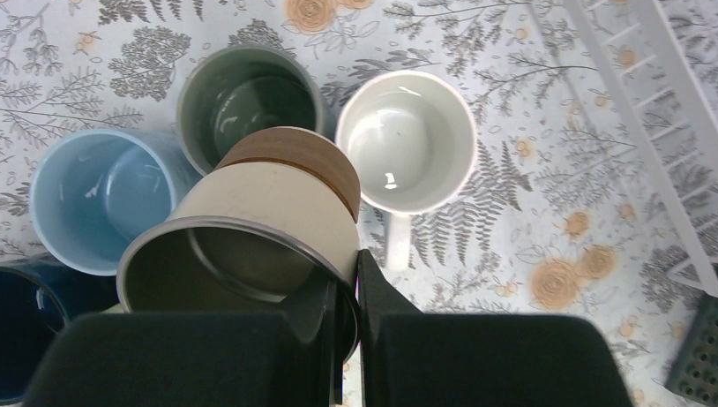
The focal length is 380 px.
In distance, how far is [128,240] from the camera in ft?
1.021

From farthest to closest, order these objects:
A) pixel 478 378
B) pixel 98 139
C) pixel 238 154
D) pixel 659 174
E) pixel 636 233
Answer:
pixel 636 233
pixel 659 174
pixel 98 139
pixel 238 154
pixel 478 378

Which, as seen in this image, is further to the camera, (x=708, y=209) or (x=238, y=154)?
(x=708, y=209)

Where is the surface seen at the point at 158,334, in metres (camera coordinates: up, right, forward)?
(-0.012, -0.018, 0.033)

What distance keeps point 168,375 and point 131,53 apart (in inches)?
13.87

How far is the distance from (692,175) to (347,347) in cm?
36.5

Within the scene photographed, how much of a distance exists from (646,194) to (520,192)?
112 millimetres

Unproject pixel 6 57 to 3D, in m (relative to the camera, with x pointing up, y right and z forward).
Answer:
(0.118, -0.287, 0.304)

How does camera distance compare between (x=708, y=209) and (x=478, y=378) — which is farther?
(x=708, y=209)

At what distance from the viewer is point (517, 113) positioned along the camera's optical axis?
0.320 meters

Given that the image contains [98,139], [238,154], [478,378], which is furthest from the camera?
[98,139]

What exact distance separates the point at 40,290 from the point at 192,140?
0.665 feet

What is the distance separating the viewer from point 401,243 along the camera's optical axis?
243mm

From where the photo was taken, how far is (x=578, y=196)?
326 millimetres

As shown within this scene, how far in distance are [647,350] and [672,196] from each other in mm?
153

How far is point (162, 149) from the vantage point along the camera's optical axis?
0.238m

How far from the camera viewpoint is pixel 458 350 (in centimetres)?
3.3

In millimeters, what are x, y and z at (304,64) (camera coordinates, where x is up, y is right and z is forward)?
(115, -45, 312)

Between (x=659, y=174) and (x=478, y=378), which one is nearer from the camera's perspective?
(x=478, y=378)

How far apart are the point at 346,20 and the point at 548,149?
0.661 feet

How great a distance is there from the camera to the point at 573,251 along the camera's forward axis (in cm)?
32.9

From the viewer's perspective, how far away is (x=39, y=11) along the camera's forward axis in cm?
30.3

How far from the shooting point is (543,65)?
1.046ft
